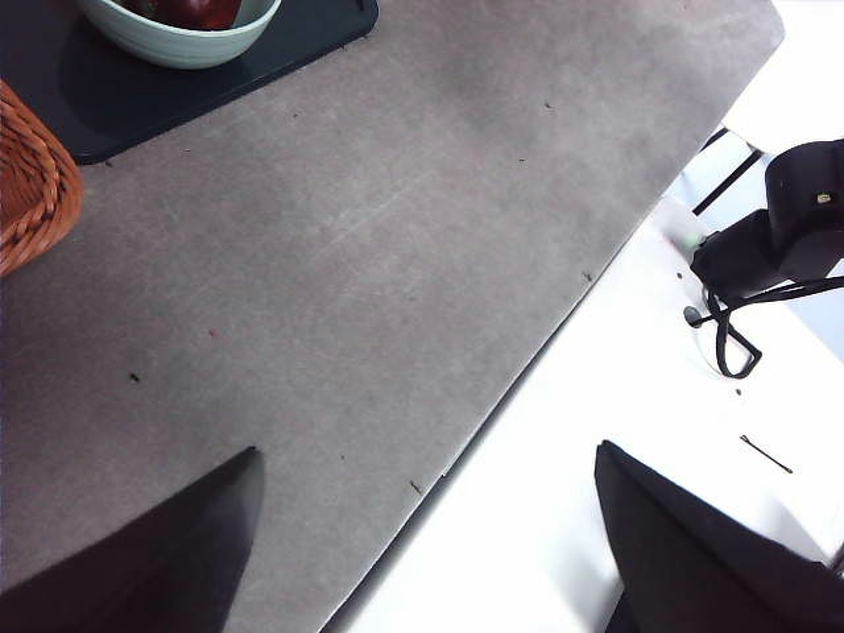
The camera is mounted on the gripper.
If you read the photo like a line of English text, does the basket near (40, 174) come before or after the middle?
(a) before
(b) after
a
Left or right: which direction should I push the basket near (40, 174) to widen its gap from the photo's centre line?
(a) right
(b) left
b
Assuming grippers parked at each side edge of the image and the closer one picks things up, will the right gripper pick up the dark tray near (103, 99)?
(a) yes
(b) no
b
